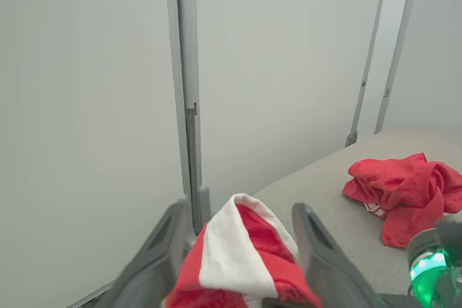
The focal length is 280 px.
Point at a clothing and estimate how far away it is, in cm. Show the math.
Location: (409, 189)
Edge pixels: (369, 211), (443, 163)
Size in pixels = sqrt((443 - 369)^2 + (211 - 163)^2) = 88 px
Real size ≈ 14.7 cm
Depth = focal length * real size / size in pixels = 280 * 14.7 / 88 = 46.8 cm
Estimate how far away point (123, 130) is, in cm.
63.0
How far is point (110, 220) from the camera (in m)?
0.683
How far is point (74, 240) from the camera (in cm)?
63.1
